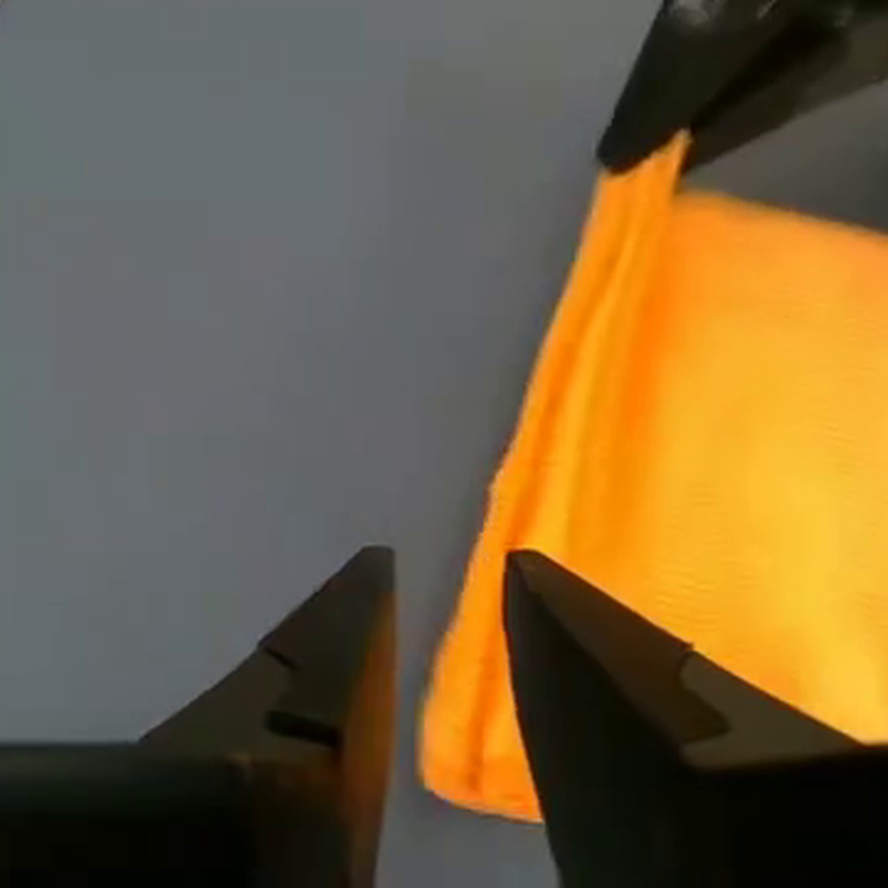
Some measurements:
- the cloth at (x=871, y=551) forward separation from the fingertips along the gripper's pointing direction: 5.9 cm
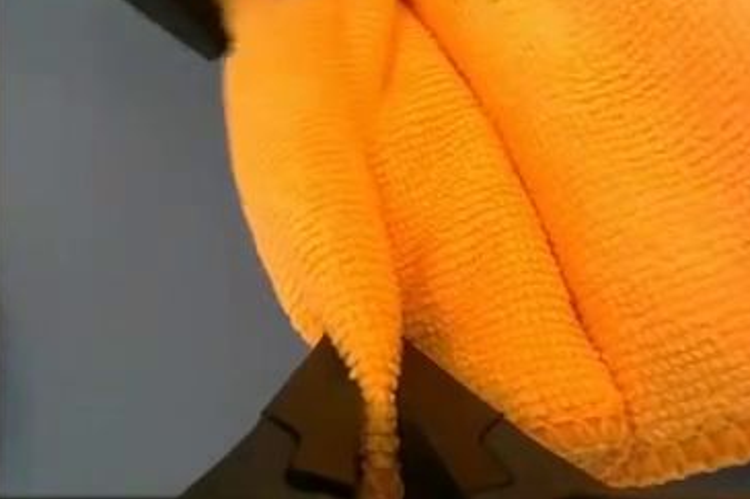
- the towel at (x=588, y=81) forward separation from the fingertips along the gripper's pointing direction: 1.6 cm
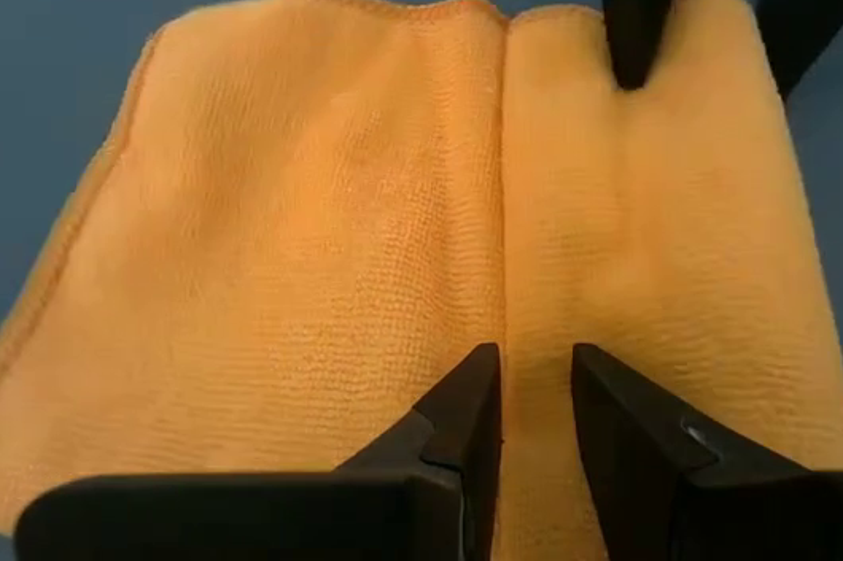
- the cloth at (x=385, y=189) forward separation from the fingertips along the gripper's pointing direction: 3.7 cm
